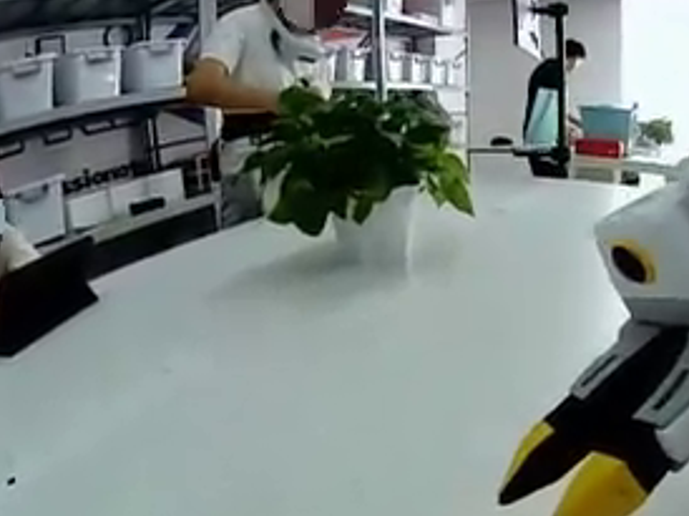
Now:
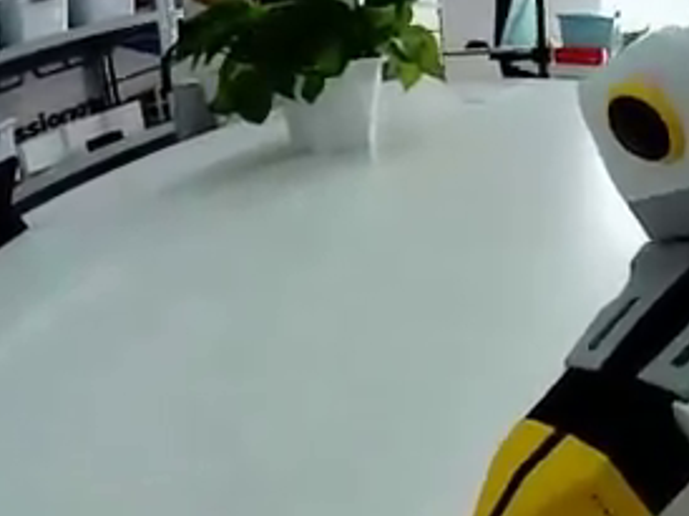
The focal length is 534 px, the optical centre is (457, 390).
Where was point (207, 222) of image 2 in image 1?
[278, 329]
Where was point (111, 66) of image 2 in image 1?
[155, 131]
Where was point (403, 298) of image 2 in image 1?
[441, 416]
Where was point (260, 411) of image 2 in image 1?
[348, 492]
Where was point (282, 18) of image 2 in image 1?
[339, 152]
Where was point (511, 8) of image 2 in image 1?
[535, 107]
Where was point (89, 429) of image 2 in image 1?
[219, 494]
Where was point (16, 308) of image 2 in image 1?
[116, 383]
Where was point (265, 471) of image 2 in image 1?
out of view
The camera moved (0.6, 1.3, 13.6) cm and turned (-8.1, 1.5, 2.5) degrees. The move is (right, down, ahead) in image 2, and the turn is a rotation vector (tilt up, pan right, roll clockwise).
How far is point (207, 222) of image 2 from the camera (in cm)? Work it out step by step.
Same point in image 1: (278, 329)
Lens distortion: too large to triangulate
Depth by eye ≈ 46.5 cm
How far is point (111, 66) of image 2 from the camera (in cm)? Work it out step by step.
Same point in image 1: (155, 131)
Lens distortion: too large to triangulate
Depth by eye ≈ 190.1 cm
